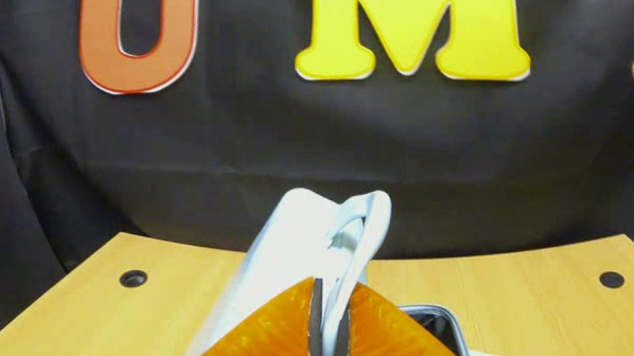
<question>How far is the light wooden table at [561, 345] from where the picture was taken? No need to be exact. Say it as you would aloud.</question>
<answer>Thirty centimetres.</answer>
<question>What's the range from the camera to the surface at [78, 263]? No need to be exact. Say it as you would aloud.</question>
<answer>Sixty-seven centimetres.</answer>
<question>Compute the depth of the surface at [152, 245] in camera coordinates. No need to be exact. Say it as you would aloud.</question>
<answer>Fifty-nine centimetres.</answer>
